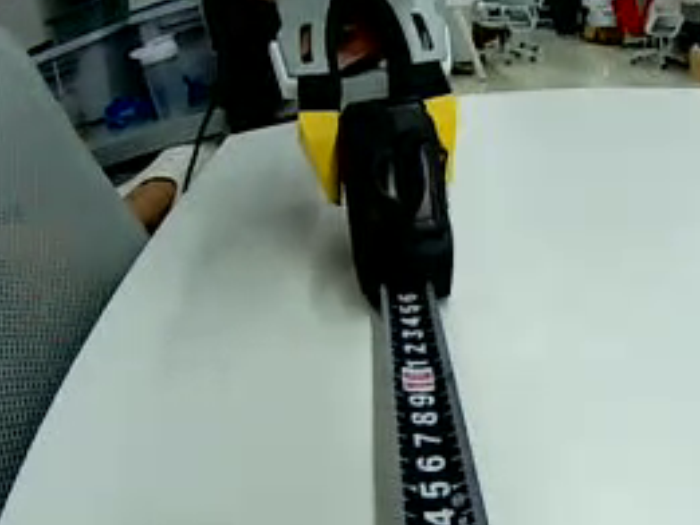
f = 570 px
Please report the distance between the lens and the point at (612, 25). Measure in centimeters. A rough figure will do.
450 cm.
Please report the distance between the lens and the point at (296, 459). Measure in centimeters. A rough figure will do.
18 cm.
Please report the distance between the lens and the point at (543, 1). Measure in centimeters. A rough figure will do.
490 cm.
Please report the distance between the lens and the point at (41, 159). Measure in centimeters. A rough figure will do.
33 cm.
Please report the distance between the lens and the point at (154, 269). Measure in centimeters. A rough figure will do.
34 cm.
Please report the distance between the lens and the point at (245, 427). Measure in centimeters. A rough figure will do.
20 cm.
